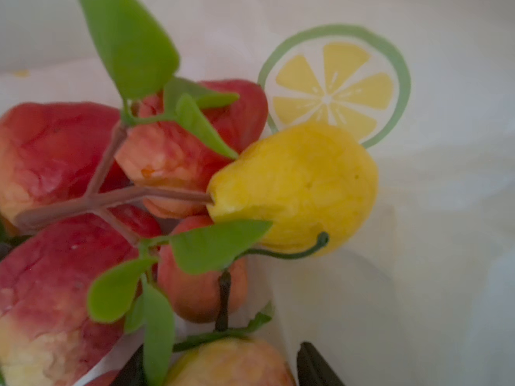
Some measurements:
(1) Would the plastic bag at 443,313 have to move leftward in the picture to reach its centre?
A: no
B: yes
Solution: B
(2) Would someone who claims the plastic bag at 443,313 lies right of the image centre be mistaken?
A: no
B: yes
Solution: A
